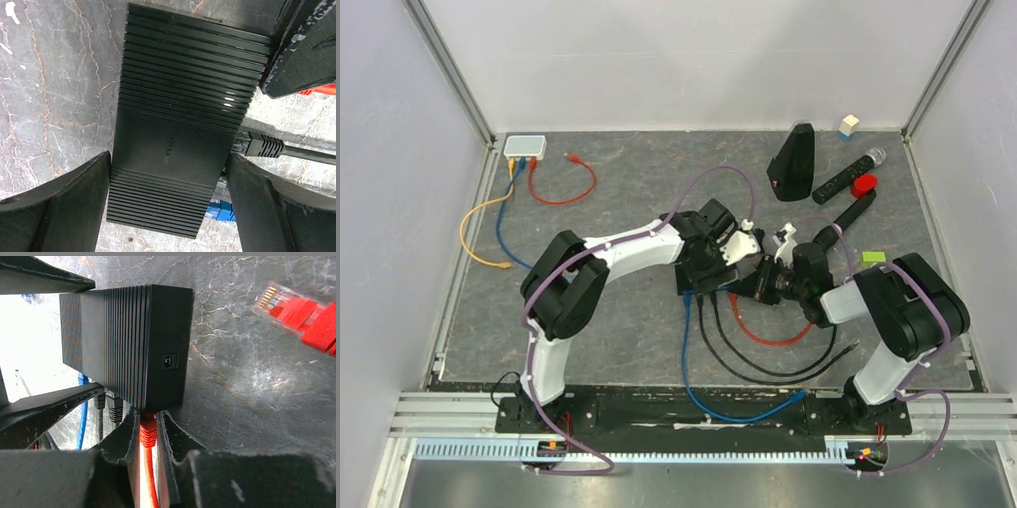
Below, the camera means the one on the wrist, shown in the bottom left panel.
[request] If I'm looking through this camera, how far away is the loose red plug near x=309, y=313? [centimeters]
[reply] roughly 7.4cm
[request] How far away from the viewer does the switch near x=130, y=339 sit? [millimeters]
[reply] roughly 125mm
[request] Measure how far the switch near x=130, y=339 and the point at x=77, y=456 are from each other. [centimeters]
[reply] roughly 9.9cm
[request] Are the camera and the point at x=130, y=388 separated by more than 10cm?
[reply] yes
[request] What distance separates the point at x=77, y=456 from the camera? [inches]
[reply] roughly 1.3in
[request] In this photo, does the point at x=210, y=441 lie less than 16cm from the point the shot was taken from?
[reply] yes
